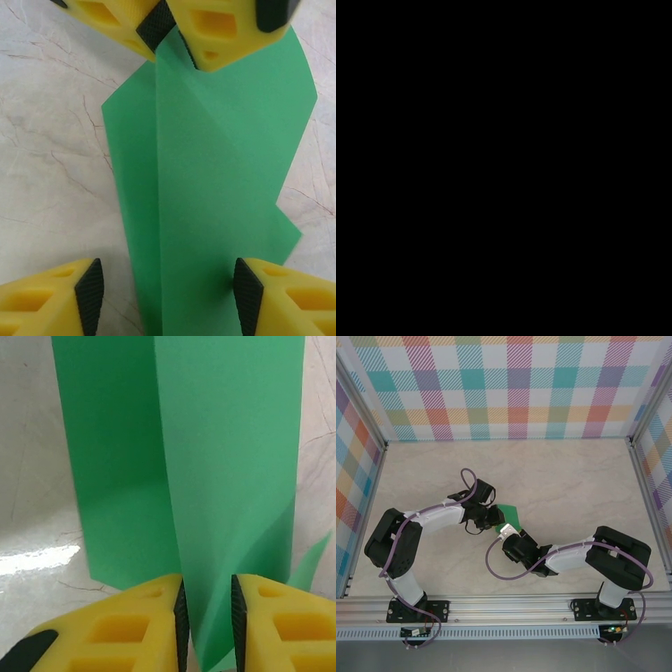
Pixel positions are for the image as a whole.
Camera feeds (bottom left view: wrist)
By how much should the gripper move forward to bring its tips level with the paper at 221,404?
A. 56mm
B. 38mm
A. 56mm

